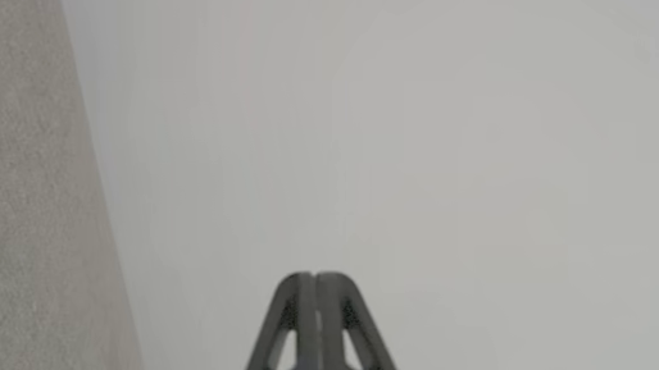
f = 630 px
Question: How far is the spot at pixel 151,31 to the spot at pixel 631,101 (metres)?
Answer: 0.408 metres

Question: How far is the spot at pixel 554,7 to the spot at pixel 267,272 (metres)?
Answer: 0.368 metres

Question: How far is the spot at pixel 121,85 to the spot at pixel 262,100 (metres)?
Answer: 0.128 metres

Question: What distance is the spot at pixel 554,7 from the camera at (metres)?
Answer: 0.507 metres

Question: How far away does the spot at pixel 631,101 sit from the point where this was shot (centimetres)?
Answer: 53.9 centimetres

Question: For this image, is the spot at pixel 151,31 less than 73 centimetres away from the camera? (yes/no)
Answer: Yes

